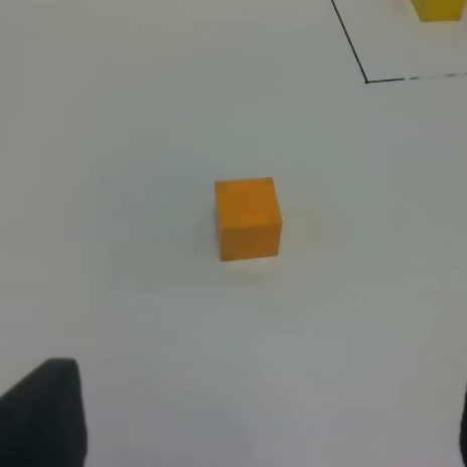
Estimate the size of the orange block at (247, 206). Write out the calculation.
Actual span ≈ 5.5 cm
Edges: (245, 179), (252, 258)
Span in the image = √((252 - 245)² + (258 - 179)²) = 79 px
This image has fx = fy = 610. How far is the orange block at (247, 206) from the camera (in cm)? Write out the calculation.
Depth = focal length × actual span / span in the image = 610 × 5.5 / 79 = 42.5 cm
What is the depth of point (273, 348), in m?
0.387
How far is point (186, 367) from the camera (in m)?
0.378
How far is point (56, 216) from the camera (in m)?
0.444
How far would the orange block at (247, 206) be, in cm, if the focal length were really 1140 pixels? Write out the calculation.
Depth = focal length × actual span / span in the image = 1140 × 5.5 / 79 = 79.4 cm
